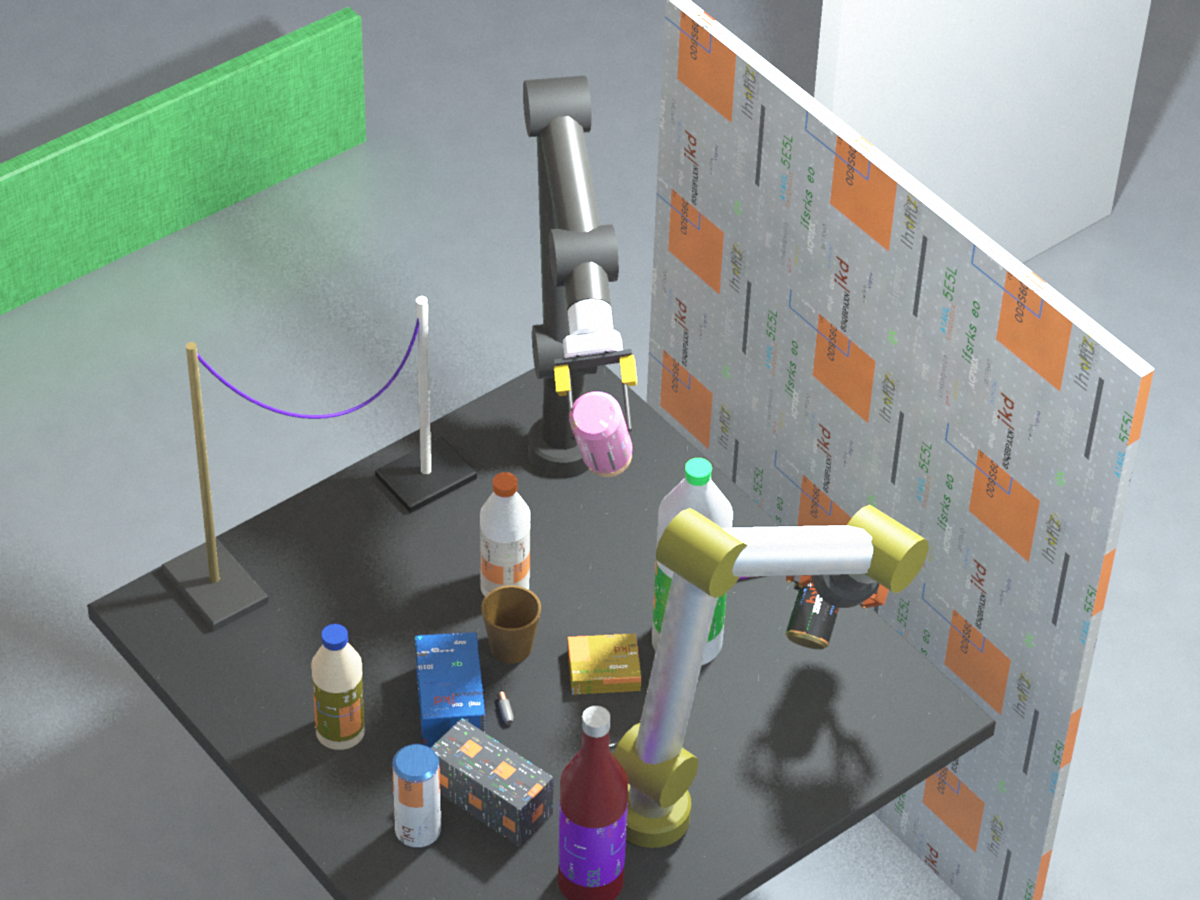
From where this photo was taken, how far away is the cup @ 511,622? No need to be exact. 3.9 m.
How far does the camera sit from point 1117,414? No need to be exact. 3.6 m.
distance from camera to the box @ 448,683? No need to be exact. 3.8 m.
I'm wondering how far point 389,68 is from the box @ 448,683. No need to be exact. 2.1 m.
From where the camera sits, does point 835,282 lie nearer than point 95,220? Yes.
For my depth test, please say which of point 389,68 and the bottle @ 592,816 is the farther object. Point 389,68.
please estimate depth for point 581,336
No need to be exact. 3.7 m.
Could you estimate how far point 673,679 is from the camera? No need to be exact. 3.5 m.
